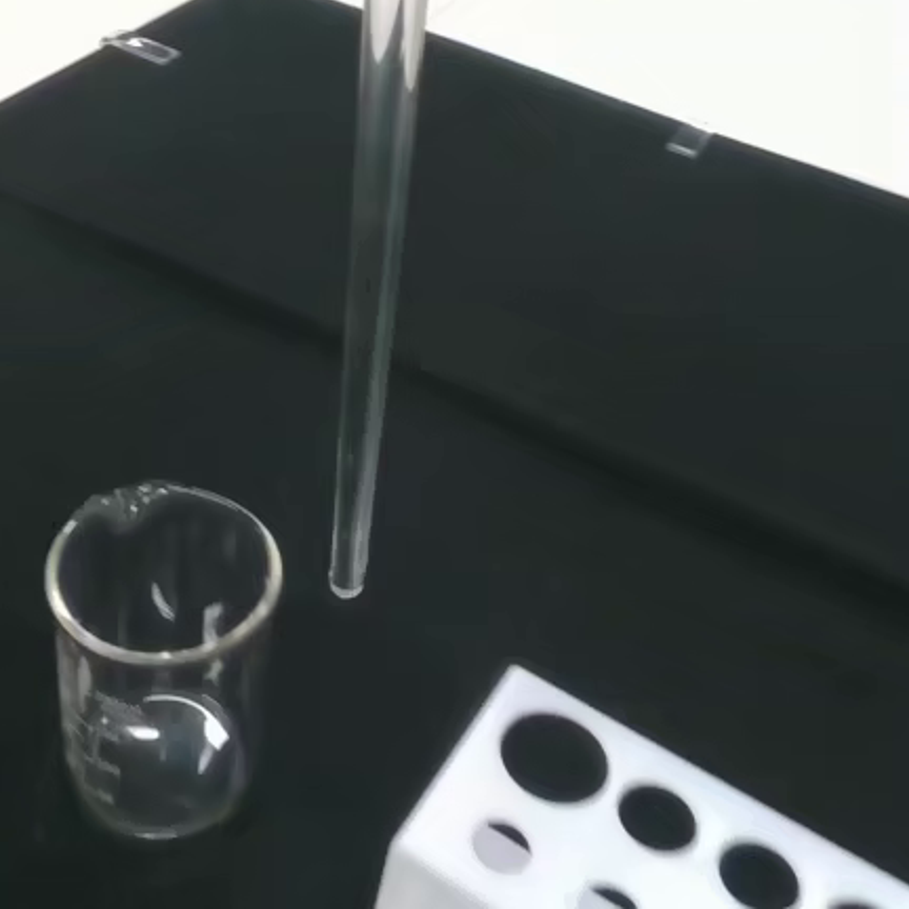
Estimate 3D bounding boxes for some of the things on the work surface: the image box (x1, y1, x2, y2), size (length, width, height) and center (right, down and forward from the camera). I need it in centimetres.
1. clear glass beaker: [46, 482, 282, 840]; [6.7, 6.4, 9.9]; [-9.3, 6.9, 40.3] cm

